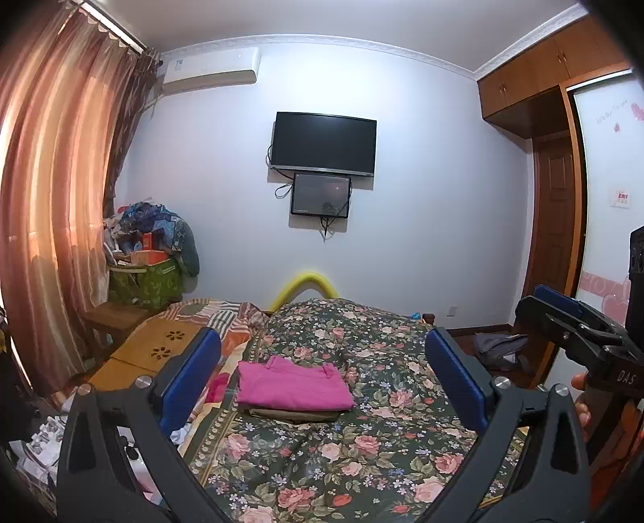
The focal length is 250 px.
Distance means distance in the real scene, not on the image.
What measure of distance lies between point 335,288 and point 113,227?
1.782 m

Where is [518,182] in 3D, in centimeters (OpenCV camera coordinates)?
(195.2, -77.0, 181.3)

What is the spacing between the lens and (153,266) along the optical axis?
52.25 inches

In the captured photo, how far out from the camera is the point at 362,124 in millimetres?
1592

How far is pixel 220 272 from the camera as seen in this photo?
5.833ft

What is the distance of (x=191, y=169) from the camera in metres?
1.634

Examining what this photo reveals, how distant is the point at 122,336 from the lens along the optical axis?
2.478ft

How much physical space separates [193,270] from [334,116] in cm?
153.8

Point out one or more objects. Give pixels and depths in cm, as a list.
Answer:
- folded olive-brown garment (290, 414): 45.4 cm
- dark television (324, 145): 160.3 cm
- smaller screen (320, 195): 166.0 cm

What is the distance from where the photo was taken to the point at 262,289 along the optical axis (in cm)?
182.3

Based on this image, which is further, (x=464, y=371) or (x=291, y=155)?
(x=291, y=155)

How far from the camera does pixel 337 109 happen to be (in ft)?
5.345

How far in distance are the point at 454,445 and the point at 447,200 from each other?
1.867 m

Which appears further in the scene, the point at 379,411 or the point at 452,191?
the point at 452,191

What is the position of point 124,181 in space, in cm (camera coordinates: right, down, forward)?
(-174.3, -68.8, 157.4)

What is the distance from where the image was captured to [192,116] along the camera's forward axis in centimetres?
156.1

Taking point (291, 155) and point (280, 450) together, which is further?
point (291, 155)

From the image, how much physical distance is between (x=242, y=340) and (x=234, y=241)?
0.933m
